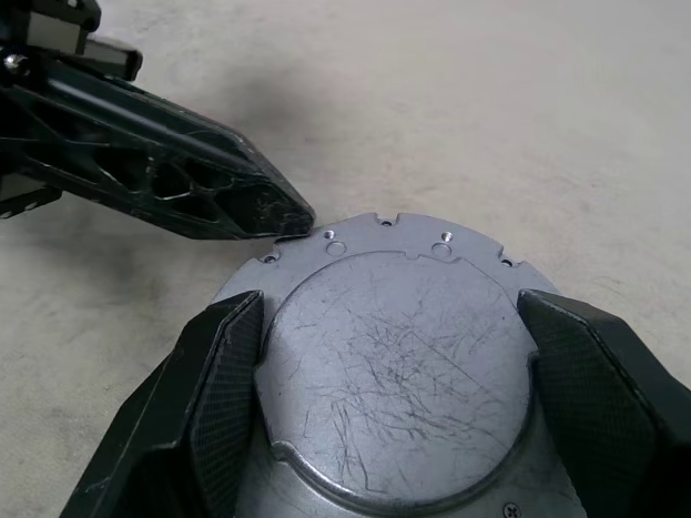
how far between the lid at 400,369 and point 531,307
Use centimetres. 3.2 cm
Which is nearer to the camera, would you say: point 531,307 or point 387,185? point 531,307
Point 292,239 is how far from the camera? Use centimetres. 11.2 cm
